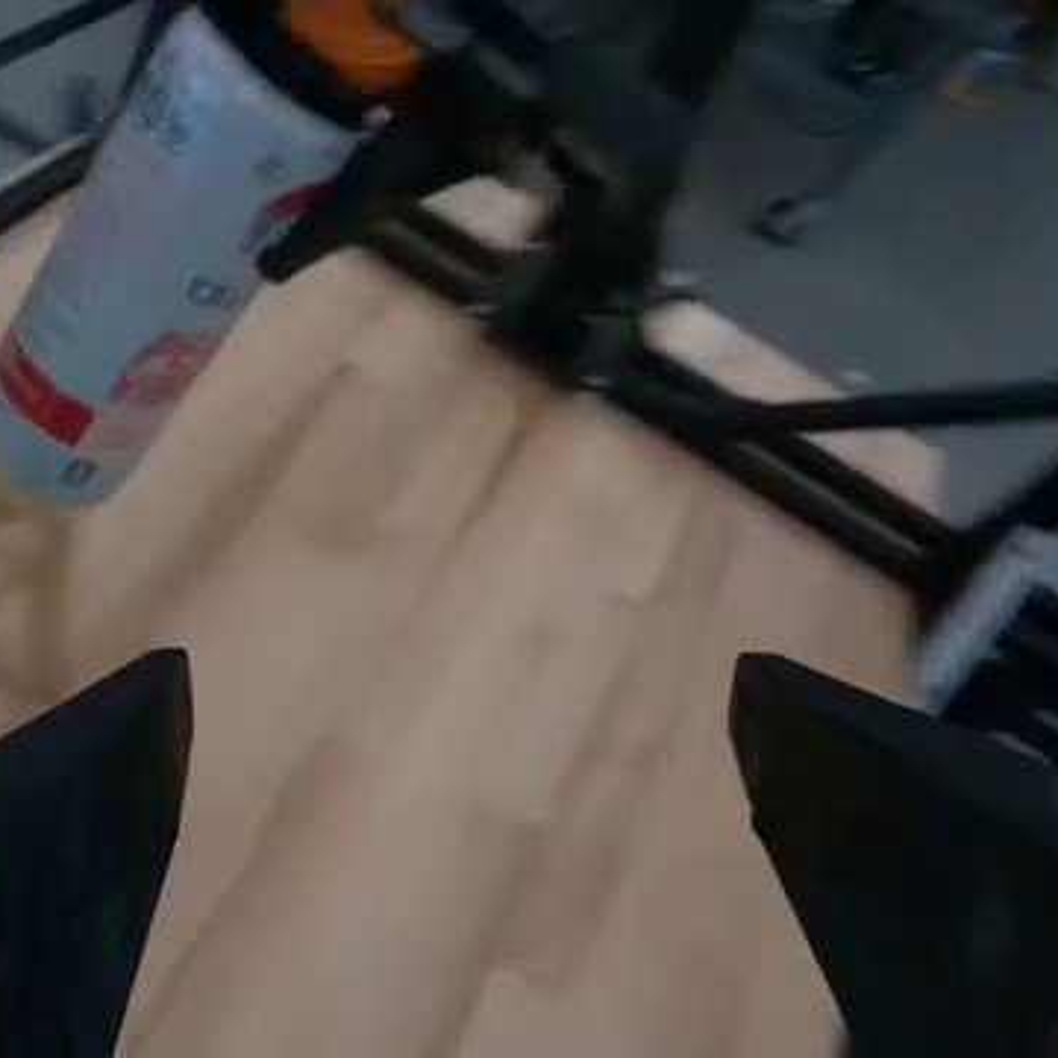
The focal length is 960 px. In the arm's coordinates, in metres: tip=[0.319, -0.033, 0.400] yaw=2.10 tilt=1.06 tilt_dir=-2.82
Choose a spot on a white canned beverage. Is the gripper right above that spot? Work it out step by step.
White canned beverage: pixel (218, 157)
Spot straight below the gripper: below the picture
Gap right in the picture ≈ -0.040 m
Gap up in the picture ≈ 0.173 m
Picture right, in the arm's axes = (cos(yaw), sin(yaw)) = (cos(2.10), sin(2.10)) = (-0.505, 0.863)
Picture up, in the arm's axes = (-sin(yaw), cos(yaw)) = (-0.863, -0.505)
Move = gap right × picture right + gap up × picture up = -0.040 × (-0.505, 0.863) + 0.173 × (-0.863, -0.505) = (-0.129, -0.122) m
Target = tip + move = (0.319, -0.033) + (-0.129, -0.122) = (0.190, -0.155) m
Distance to move = √((-0.129)² + (-0.122)²) = 0.178 m
Lined up (within 0.02 m)? 0.178 ≥ 0.02, so no
